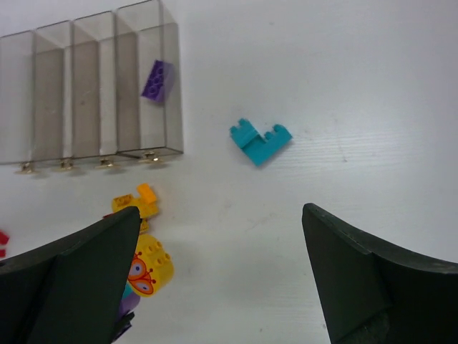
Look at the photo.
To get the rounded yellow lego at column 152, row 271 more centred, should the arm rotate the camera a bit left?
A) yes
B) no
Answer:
A
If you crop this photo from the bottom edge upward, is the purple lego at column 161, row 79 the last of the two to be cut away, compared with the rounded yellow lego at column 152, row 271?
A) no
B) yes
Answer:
B
